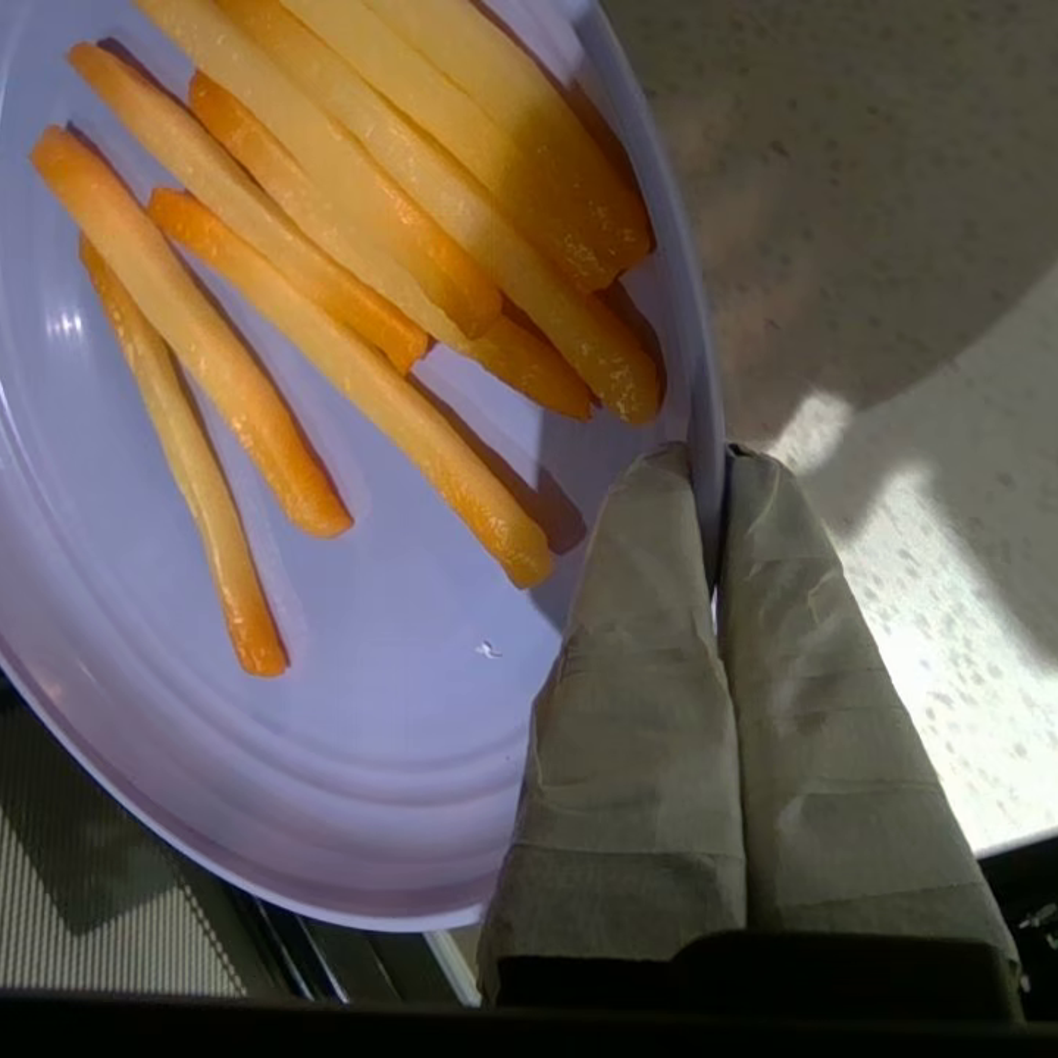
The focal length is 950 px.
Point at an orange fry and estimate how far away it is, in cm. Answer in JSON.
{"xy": [83, 181], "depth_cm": 16.8}
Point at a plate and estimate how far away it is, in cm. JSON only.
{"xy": [324, 781], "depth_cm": 18.3}
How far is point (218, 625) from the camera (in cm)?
19.6
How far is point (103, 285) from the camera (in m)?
0.183
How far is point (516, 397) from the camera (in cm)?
14.5
